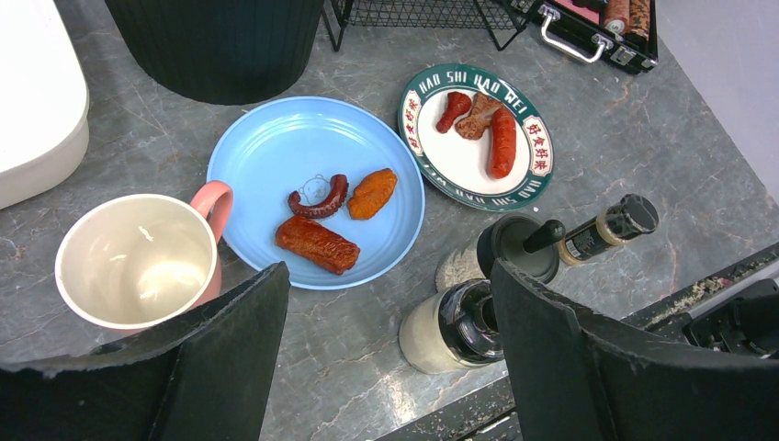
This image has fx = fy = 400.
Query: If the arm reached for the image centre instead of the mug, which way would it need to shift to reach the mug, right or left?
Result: left
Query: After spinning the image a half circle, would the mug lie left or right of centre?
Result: right
